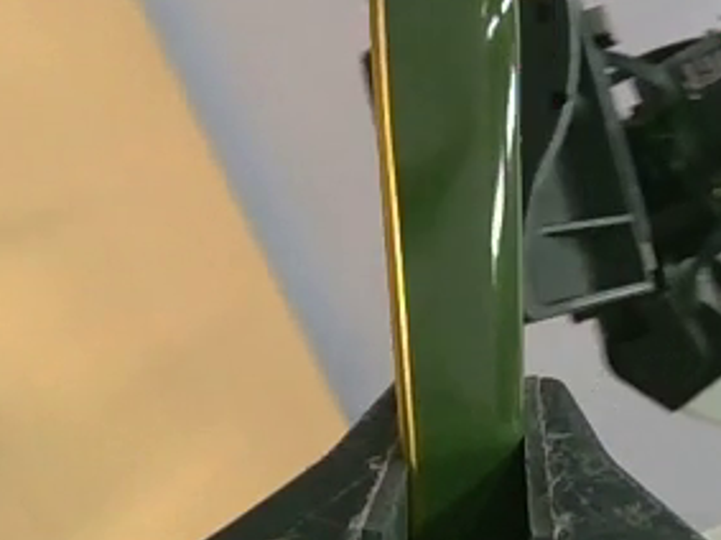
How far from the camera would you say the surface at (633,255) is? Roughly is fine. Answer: 288 millimetres
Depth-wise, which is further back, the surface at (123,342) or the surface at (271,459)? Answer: the surface at (271,459)
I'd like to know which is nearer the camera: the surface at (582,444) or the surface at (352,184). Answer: the surface at (582,444)
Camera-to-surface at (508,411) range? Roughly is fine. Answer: 103 millimetres
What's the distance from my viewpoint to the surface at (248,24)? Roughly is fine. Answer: 910 millimetres
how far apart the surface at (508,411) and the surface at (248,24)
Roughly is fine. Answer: 847 millimetres
